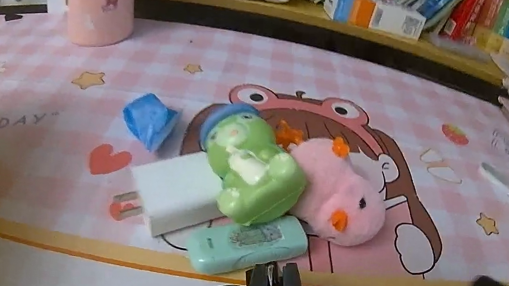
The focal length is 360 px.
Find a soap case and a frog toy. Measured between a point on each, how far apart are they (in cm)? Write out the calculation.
Soap case: at (248, 244), depth ≈ 19.3 cm
Frog toy: at (253, 169), depth ≈ 18.1 cm
Difference across the image ≈ 4.1 cm
Depth difference = 19.3 − 18.1 = 1.2 cm
Distance = √(difference across the image² + depth difference²) = √(4.1² + 1.2²) = 4.3 cm
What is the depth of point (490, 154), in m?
0.37
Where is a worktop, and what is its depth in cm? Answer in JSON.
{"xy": [327, 81], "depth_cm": 39.4}
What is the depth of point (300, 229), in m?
0.21
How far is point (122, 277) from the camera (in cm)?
18.1
